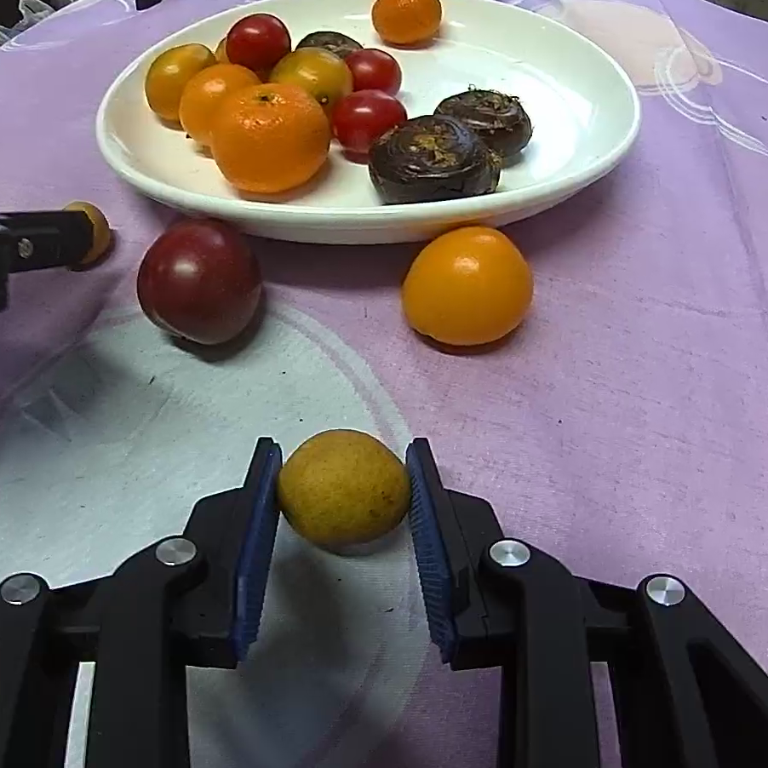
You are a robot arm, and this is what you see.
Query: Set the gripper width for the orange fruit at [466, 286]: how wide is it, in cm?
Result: about 3.9 centimetres
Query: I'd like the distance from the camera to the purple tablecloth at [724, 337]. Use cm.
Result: about 15.1 centimetres
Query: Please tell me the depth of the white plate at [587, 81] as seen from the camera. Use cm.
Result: about 22.9 centimetres
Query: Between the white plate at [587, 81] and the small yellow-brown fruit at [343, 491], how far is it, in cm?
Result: about 23.8 centimetres
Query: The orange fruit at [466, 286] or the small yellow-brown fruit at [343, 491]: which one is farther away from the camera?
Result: the orange fruit
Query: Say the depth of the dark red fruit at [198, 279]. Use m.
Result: about 0.144 metres
